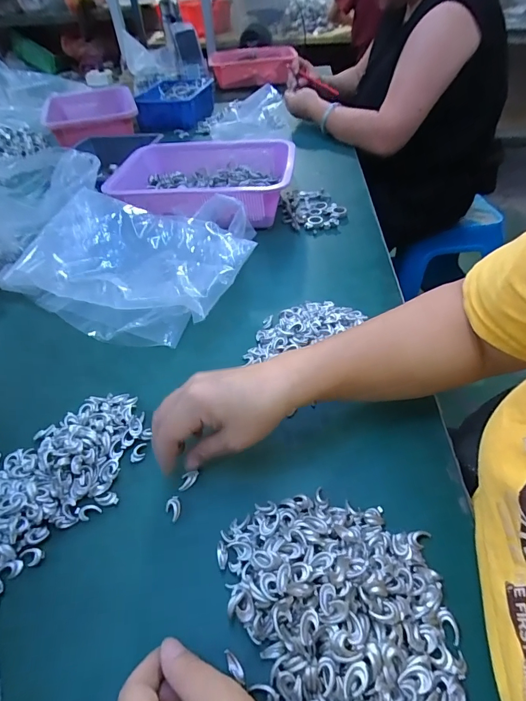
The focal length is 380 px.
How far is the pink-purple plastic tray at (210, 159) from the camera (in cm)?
69.6
